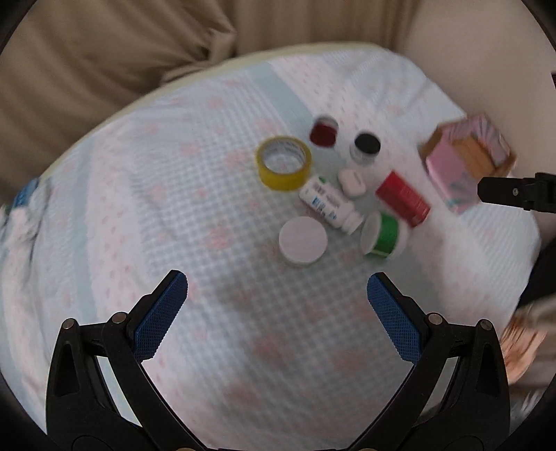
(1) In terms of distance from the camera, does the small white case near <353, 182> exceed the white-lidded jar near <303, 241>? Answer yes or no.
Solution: yes
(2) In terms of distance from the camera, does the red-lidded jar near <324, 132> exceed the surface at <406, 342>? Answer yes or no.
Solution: yes
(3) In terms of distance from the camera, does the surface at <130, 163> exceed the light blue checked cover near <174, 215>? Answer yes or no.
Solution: yes
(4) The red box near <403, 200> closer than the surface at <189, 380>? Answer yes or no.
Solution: no
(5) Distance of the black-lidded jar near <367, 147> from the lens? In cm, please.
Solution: Somewhere near 36.1 cm.
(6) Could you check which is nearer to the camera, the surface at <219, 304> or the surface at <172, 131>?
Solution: The surface at <219, 304> sits closer.
